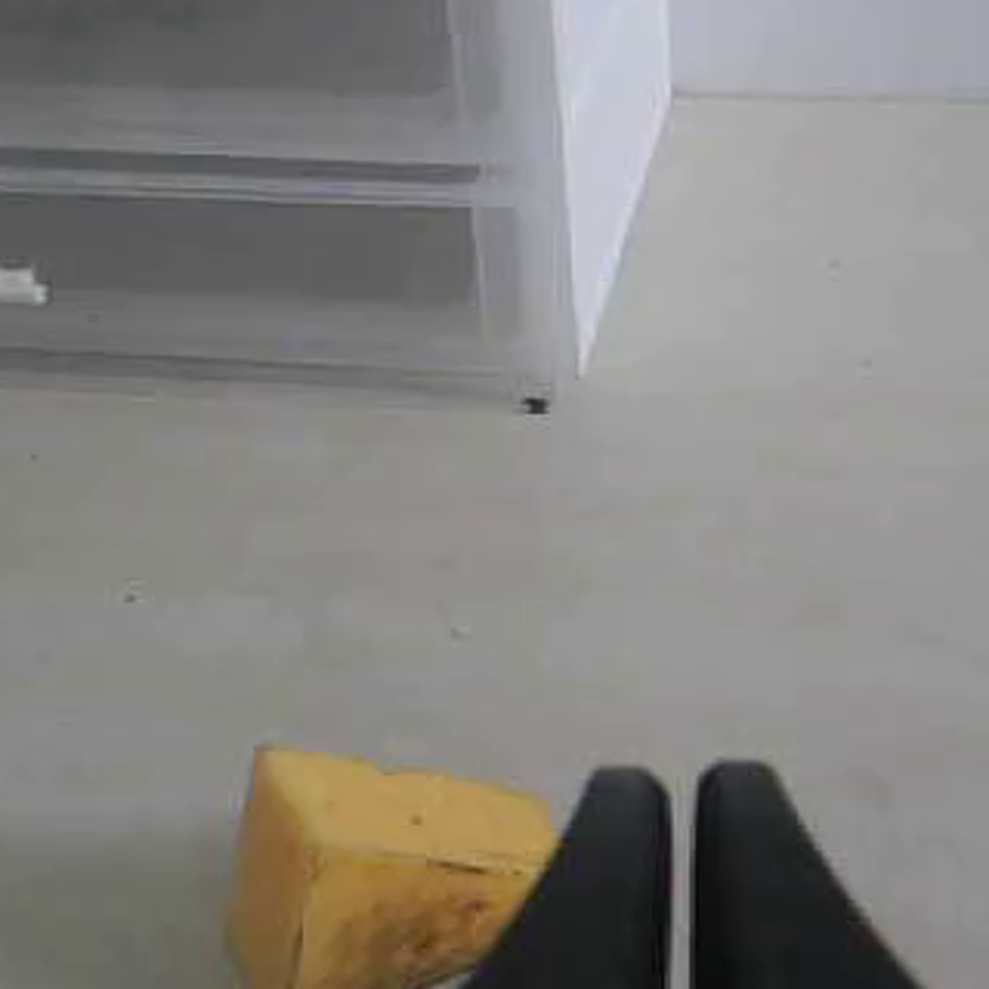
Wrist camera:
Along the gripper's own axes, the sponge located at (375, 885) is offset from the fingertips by fifty-seven millimetres left, one hundred one millimetres down and one hundred thirty-nine millimetres forward.
